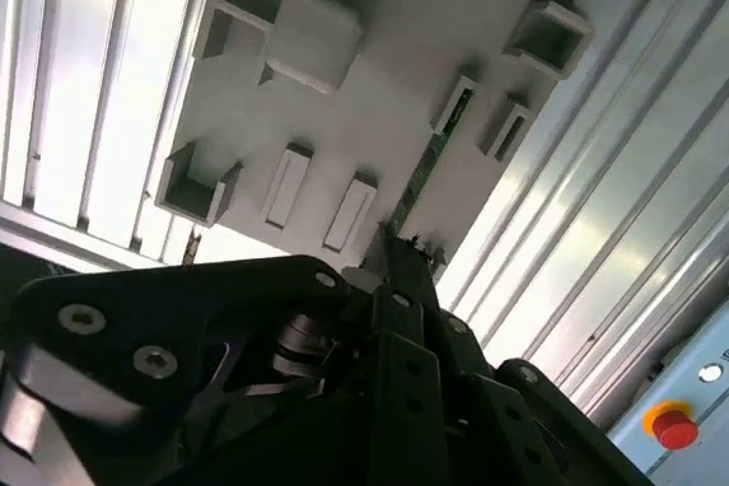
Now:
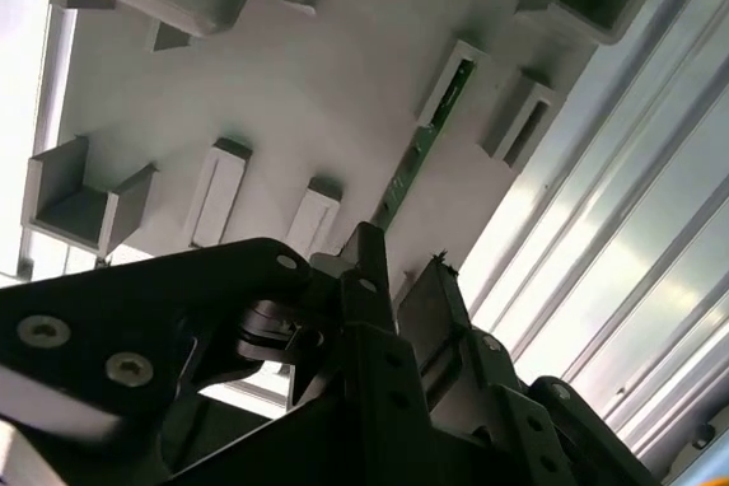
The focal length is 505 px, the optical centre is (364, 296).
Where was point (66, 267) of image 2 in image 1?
[166, 244]
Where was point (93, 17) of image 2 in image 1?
[206, 60]
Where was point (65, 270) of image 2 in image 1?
[165, 244]
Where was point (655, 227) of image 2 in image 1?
[610, 207]
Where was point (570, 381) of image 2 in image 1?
[551, 330]
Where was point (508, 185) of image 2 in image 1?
[498, 176]
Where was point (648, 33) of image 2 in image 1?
[596, 67]
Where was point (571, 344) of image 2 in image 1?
[551, 299]
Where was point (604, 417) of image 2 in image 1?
[580, 361]
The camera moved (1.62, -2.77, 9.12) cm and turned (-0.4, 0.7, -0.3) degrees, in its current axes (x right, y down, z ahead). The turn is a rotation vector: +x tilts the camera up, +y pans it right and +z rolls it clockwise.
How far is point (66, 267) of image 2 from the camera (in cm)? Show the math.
In image 1: (166, 244)
Lens distortion: small
Without the rotation = (166, 244) rotated by (0.4, -0.7, 0.3) degrees = (159, 239)
Shift in x = 159 − 66 = 93 px
Pixels from centre = 159 − 364 = -205 px
Depth = (focal length × move right − pixels from centre × move ahead) ÷ shift = (505 × 1.62 − (-205) × 9.12) ÷ 93 = (818.1 − (-1869.6)) ÷ 93 = 2687.7 ÷ 93 = 28.9 cm
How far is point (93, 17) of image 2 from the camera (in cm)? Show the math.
In image 1: (206, 60)
Lens distortion: small
Without the rotation = (206, 60) rotated by (0.4, -0.7, 0.3) degrees = (200, 54)
Shift in x = 200 − 93 = 107 px
Pixels from centre = 200 − 364 = -164 px
Depth = (focal length × move right − pixels from centre × move ahead) ÷ shift = (505 × 1.62 − (-164) × 9.12) ÷ 107 = (818.1 − (-1495.68)) ÷ 107 = 2313.78 ÷ 107 = 21.6 cm
